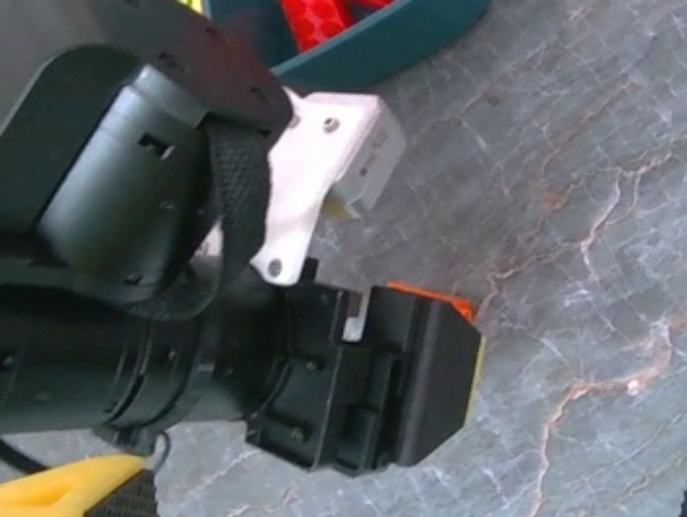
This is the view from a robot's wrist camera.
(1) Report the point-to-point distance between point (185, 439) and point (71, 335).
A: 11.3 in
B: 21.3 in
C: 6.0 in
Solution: A
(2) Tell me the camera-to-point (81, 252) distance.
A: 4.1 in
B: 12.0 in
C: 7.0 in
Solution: C
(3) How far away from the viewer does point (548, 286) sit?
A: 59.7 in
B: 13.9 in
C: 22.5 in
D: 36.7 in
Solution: B
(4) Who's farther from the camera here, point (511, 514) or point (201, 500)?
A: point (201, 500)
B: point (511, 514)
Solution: A
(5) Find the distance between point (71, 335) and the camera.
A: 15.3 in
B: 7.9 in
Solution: B
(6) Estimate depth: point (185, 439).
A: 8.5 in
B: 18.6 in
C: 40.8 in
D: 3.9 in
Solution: B
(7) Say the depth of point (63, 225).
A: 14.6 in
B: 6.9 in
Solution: B
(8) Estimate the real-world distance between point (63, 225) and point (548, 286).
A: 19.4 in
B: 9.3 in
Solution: B
